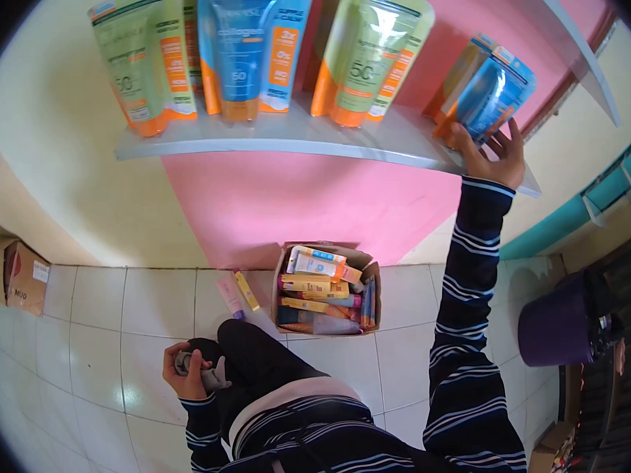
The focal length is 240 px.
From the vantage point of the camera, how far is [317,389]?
41.5cm

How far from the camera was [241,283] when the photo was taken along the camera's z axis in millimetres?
735

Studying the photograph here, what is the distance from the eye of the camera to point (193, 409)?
0.837 ft

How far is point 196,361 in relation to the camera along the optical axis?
0.295m

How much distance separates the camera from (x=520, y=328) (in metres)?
0.842

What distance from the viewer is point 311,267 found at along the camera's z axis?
0.647 meters

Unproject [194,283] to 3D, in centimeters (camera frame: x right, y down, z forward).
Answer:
(-41.1, 15.8, 74.0)

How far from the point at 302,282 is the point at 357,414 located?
381 mm

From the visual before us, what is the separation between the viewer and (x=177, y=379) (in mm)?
259

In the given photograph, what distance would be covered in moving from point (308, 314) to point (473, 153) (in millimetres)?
601

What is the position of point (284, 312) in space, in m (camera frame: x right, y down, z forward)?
(-0.096, 0.230, 0.708)

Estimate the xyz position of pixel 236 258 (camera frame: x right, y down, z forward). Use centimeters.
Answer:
(-24.6, 6.6, 72.9)

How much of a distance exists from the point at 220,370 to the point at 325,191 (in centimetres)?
38.4

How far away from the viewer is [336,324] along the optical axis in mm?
633

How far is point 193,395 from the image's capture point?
258mm

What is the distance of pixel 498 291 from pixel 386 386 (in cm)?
79.6
